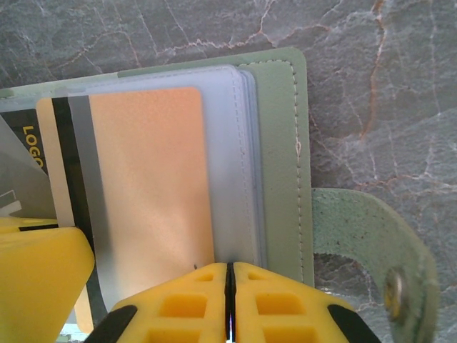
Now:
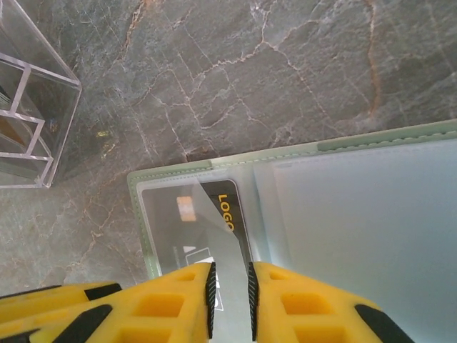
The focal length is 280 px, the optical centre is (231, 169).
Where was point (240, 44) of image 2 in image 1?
[231, 27]
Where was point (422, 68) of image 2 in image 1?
[415, 102]
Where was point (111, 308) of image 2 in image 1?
on the gripper
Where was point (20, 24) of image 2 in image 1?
out of view
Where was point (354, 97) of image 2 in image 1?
[349, 117]
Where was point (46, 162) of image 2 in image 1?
out of view
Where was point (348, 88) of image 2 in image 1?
[345, 107]
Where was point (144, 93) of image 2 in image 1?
[75, 55]
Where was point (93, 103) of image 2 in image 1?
out of view
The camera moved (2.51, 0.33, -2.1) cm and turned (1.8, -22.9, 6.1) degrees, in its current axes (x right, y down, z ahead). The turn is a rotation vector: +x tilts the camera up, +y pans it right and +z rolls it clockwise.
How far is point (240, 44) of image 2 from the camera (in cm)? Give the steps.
Same point in image 1: (231, 27)
Lens distortion: small
Without the rotation = (231, 27) rotated by (-1.8, 22.9, -6.1) degrees = (332, 23)
Disparity in x = 332 - 240 = 92 px
Pixels from centre = 332 - 231 = 101 px
Depth = (focal length * move right - pixels from centre * move ahead) / disparity = (280 * 2.51 - 101 * (-2.1)) / 92 = (702.8 - (-212.1)) / 92 = 914.9 / 92 = 9.9 cm
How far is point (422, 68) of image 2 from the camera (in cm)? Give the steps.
Same point in image 1: (415, 102)
Lens distortion: small
Without the rotation = (415, 102) rotated by (-1.8, 22.9, -6.1) degrees = (630, 45)
Disparity in x = 630 - 422 = 208 px
Pixels from centre = 630 - 231 = 399 px
Depth = (focal length * move right - pixels from centre * move ahead) / disparity = (280 * 2.51 - 399 * (-2.1)) / 208 = (702.8 - (-837.9)) / 208 = 1540.7 / 208 = 7.4 cm
